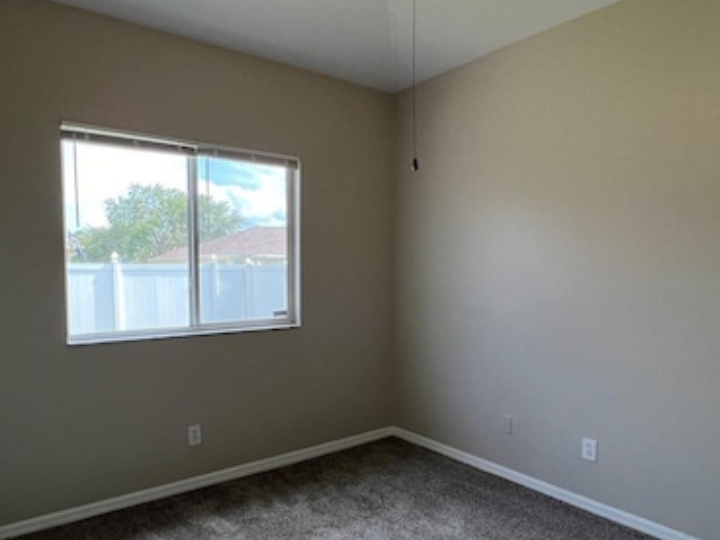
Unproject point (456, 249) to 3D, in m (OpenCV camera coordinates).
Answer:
(0.63, -0.12, 3.52)

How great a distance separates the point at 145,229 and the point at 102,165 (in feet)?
1.31

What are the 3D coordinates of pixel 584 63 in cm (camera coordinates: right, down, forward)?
(117, -107, 288)

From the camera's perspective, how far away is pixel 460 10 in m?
2.81

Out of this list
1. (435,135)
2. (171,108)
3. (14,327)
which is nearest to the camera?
(14,327)

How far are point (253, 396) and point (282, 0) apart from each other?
2235 millimetres

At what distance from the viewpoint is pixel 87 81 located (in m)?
2.64

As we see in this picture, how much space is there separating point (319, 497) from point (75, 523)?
1.28 meters

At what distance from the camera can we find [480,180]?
3.38 metres

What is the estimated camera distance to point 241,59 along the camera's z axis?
321 cm

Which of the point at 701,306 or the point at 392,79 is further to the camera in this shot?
the point at 392,79

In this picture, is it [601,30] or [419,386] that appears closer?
[601,30]

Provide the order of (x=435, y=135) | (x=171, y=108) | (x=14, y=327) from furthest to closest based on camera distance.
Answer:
(x=435, y=135) → (x=171, y=108) → (x=14, y=327)

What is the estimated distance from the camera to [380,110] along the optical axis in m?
3.92

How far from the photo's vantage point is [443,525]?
2.60 metres

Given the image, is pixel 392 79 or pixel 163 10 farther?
pixel 392 79

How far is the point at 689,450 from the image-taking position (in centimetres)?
248

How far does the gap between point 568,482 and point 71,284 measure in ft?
9.50

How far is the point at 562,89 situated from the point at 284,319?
2.15 meters

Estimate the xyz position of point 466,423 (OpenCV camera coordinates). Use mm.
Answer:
(699, 1031, 3458)

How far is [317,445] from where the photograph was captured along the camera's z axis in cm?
356

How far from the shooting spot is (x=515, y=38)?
313 centimetres

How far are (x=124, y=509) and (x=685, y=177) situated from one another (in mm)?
3260
